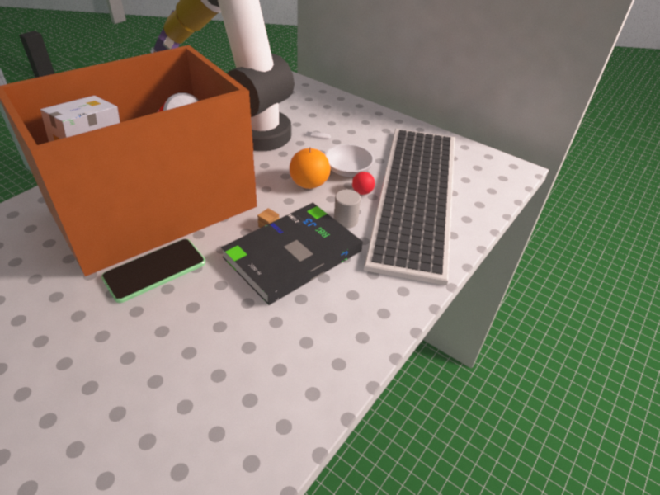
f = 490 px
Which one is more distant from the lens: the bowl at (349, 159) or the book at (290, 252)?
The bowl

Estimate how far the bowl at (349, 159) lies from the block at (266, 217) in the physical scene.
~26.0 centimetres

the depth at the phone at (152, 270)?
~74.6 centimetres

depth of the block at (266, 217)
~82.0 centimetres

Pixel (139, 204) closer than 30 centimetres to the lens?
Nope

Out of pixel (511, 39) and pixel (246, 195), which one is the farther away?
Pixel (511, 39)

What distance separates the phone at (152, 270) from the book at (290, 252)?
~21.1 centimetres

